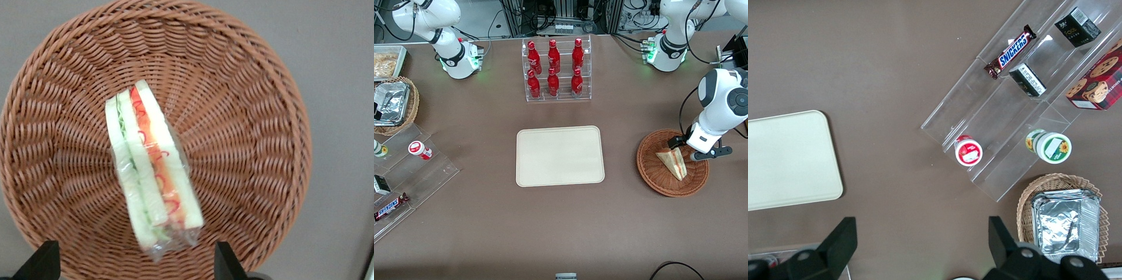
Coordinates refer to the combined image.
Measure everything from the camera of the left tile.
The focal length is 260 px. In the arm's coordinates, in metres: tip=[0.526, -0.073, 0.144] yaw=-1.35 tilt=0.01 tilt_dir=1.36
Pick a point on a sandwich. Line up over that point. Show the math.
Sandwich: pixel (151, 178)
Where the gripper would land: (141, 232)
Offset right in the picture ≈ 0.007 m
Offset up in the picture ≈ 0.035 m
Picture right, in the arm's axes = (cos(yaw), sin(yaw)) = (cos(-1.35), sin(-1.35)) = (0.219, -0.976)
Picture up, in the arm's axes = (-sin(yaw), cos(yaw)) = (0.976, 0.219)
Move = offset right * picture right + offset up * picture up = 0.007 * (0.219, -0.976) + 0.035 * (0.976, 0.219) = (0.036, 0.001) m
New position = tip + move = (0.526, -0.073) + (0.036, 0.001) = (0.562, -0.072) m
Length of the move = sqrt(0.036^2 + 0.001^2) = 0.036 m
Lined up already (within 0.02 m)? 0.036 >= 0.02, so no
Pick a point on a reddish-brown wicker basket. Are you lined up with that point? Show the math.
Reddish-brown wicker basket: pixel (245, 131)
Where the gripper would land: (141, 232)
Offset right in the picture ≈ 0.104 m
Offset up in the picture ≈ 0.064 m
Picture right, in the arm's axes = (cos(yaw), sin(yaw)) = (cos(-1.35), sin(-1.35)) = (0.219, -0.976)
Picture up, in the arm's axes = (-sin(yaw), cos(yaw)) = (0.976, 0.219)
Move = offset right * picture right + offset up * picture up = 0.104 * (0.219, -0.976) + 0.064 * (0.976, 0.219) = (0.085, -0.087) m
New position = tip + move = (0.526, -0.073) + (0.085, -0.087) = (0.611, -0.160) m
Length of the move = sqrt(0.085^2 + (-0.087)^2) = 0.122 m
Lined up (within 0.02 m)? 0.122 >= 0.02, so no
